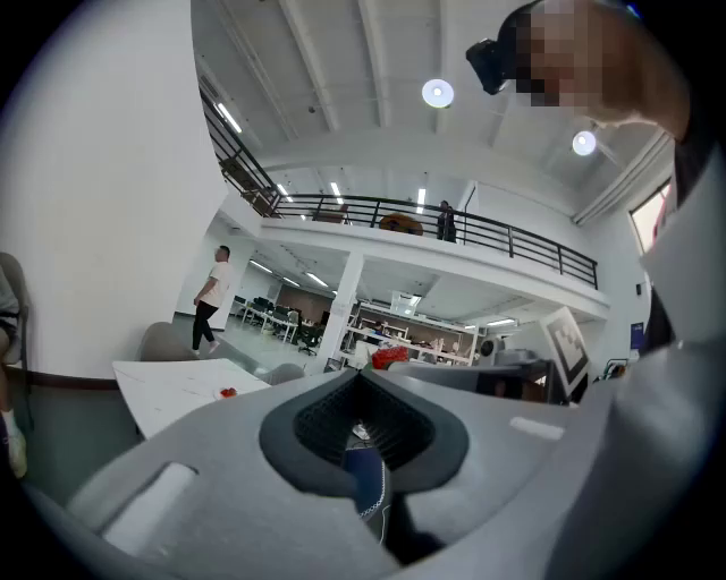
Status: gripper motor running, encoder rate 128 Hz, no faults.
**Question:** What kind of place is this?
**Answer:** A two-level indoor office or workshop

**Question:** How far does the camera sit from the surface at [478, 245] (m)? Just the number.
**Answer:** 2.81

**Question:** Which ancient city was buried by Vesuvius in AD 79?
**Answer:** Pompeii was buried by the eruption of Vesuvius in AD 79.

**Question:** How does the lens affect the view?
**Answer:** Fisheye distortion with dark corners

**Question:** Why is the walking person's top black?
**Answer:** The walking person's top is not black; it is a pale, whitish colour.

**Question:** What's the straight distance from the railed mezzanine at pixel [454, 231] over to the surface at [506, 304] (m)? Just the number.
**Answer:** 2.52

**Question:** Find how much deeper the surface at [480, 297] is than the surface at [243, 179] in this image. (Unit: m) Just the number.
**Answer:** 0.80

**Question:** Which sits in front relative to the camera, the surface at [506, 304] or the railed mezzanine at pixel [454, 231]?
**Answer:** railed mezzanine at pixel [454, 231]

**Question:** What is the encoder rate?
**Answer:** The encoder rate is 128 Hz.

